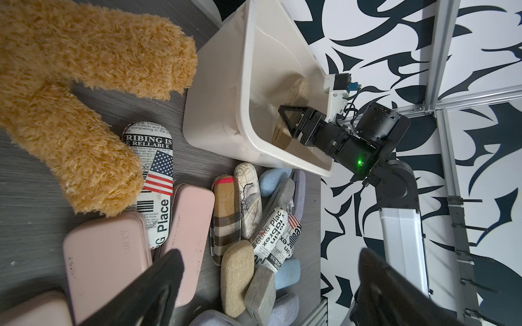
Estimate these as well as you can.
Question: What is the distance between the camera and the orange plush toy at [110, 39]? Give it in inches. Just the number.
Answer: 6.1

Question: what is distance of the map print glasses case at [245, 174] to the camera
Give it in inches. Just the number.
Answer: 15.5

